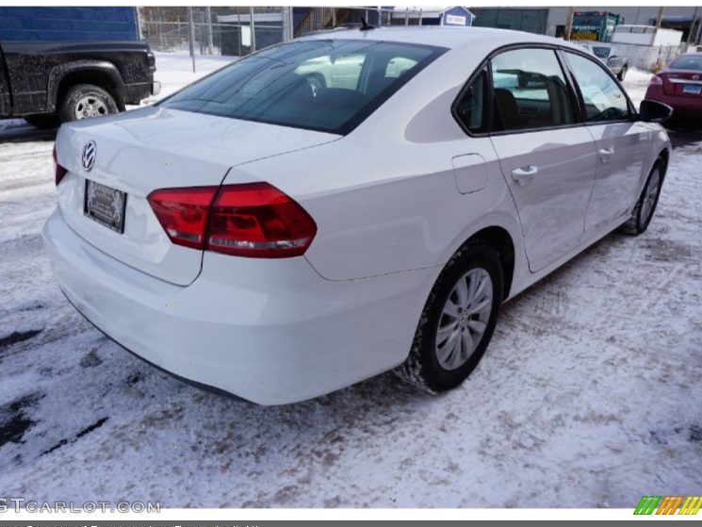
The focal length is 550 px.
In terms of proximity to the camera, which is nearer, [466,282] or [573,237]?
[466,282]

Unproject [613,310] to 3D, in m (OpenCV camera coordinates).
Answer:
(1.68, 0.30, 3.49)

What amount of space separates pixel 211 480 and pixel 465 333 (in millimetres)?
1276

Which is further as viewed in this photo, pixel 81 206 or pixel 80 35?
pixel 80 35

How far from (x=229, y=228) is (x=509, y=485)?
142cm

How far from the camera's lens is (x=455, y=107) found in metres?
2.33

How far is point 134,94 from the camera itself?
788 cm

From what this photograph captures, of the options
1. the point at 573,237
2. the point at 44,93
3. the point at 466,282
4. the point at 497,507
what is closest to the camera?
the point at 497,507

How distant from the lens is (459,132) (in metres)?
2.32

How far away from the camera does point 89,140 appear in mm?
2183

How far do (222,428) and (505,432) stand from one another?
3.99 ft

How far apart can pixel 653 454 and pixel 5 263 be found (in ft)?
13.1

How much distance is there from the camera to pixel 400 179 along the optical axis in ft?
6.52

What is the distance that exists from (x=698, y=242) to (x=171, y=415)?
4.49 meters

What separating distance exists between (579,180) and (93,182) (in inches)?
101

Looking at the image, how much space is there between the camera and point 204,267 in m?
1.78

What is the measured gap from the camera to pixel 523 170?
8.56 feet

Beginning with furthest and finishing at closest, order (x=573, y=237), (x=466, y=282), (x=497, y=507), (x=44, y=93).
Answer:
(x=44, y=93)
(x=573, y=237)
(x=466, y=282)
(x=497, y=507)

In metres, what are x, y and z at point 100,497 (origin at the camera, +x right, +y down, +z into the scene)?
(-0.91, 0.85, 2.01)

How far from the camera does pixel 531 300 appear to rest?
3.61 m

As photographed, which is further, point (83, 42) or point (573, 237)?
point (83, 42)

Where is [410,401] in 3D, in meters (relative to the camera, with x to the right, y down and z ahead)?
(0.28, 0.64, 2.57)

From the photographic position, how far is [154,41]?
736 inches
